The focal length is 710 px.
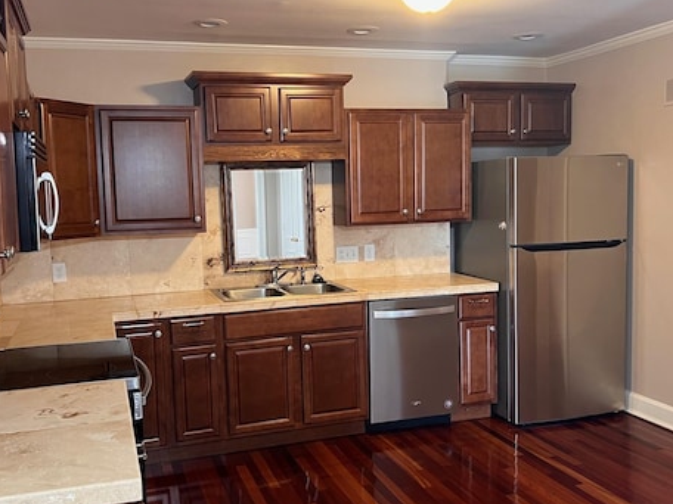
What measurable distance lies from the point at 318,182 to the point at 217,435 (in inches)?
67.6

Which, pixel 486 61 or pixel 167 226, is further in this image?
pixel 486 61

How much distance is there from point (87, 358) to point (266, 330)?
125 centimetres

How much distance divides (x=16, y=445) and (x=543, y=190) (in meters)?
3.31

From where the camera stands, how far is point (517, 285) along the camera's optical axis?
168 inches

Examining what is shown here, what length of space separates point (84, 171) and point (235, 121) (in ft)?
2.89

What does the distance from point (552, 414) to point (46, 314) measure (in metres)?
3.02

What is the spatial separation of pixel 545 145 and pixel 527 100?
0.36m

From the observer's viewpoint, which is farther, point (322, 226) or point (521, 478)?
point (322, 226)

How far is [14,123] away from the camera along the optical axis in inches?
87.2

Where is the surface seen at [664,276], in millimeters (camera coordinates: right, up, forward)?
(1968, -147, 4270)

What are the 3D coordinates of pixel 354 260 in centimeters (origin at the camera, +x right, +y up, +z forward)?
(12, -5, 473)

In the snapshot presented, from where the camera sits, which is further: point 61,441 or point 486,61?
point 486,61

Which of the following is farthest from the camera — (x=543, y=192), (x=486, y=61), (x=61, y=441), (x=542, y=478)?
(x=486, y=61)

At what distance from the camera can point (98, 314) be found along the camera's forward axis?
3648mm

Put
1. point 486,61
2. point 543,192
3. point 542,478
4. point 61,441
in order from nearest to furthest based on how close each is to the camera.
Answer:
point 61,441 → point 542,478 → point 543,192 → point 486,61

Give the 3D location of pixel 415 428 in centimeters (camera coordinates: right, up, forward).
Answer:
(49, -109, 435)

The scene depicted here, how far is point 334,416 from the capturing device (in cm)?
414

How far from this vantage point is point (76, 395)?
2139 mm

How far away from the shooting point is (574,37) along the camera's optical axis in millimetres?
4438

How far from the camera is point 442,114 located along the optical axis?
453cm

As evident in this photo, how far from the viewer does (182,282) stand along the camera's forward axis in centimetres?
436

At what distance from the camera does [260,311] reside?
394 centimetres
